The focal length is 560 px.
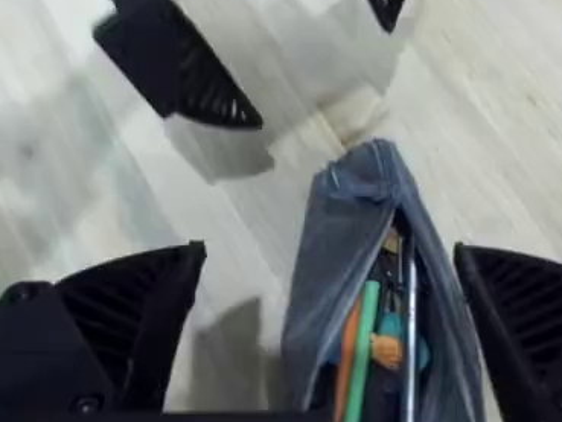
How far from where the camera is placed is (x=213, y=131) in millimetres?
422

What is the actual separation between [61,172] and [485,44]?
13.26 inches

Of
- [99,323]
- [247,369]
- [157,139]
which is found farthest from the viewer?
[157,139]

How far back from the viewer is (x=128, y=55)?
0.907 ft

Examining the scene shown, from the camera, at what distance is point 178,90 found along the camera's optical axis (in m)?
0.29

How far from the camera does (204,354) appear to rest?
0.38 metres

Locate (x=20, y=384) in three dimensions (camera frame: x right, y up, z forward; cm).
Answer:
(-5.3, -3.5, 11.8)

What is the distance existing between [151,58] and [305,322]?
0.576 feet

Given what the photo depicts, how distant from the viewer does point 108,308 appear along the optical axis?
14.8cm

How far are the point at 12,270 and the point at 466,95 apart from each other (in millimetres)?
354

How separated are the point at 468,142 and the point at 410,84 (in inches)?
2.49

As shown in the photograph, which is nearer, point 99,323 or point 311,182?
point 99,323

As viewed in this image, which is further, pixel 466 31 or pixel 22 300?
pixel 466 31

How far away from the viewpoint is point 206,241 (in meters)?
0.40

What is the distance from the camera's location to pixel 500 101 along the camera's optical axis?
418 millimetres

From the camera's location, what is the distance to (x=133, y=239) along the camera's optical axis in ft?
1.33

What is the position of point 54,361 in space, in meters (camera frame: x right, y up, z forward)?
(-0.048, -0.032, 0.123)

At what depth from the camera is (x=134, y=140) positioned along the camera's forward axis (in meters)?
0.42

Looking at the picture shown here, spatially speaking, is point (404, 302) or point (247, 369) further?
point (247, 369)

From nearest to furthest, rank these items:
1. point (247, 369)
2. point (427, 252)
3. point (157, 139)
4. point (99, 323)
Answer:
point (99, 323) < point (427, 252) < point (247, 369) < point (157, 139)

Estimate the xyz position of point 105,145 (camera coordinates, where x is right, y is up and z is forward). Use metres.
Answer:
(-0.128, 0.048, 0.422)

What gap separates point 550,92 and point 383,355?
0.805 ft

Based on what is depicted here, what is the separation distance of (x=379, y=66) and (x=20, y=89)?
273 mm
